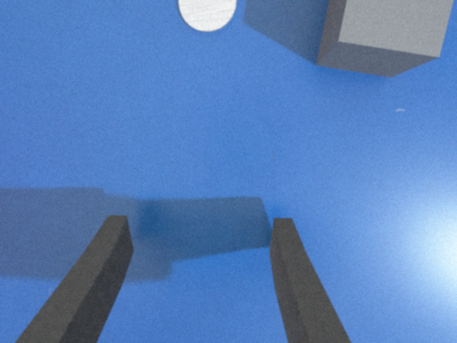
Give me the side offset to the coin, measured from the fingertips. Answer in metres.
right 0.003 metres
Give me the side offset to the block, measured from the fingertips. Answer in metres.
right 0.060 metres
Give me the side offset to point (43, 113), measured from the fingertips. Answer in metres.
left 0.073 metres
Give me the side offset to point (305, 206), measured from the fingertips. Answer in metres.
right 0.046 metres
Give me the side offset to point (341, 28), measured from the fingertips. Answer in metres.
right 0.047 metres
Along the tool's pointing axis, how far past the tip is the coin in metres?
0.049 metres
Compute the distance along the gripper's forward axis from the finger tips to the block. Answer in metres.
0.009 metres
